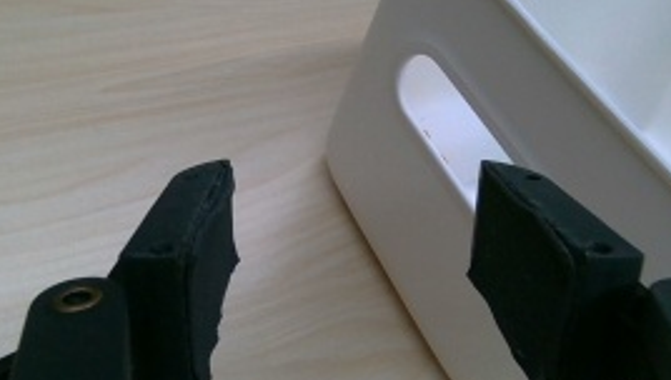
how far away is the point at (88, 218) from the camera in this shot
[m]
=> 0.236
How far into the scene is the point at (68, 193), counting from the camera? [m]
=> 0.240
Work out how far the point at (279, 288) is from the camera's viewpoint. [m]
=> 0.244
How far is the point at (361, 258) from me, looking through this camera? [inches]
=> 10.5
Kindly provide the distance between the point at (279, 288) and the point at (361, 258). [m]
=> 0.045
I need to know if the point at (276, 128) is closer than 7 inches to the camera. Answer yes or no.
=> No
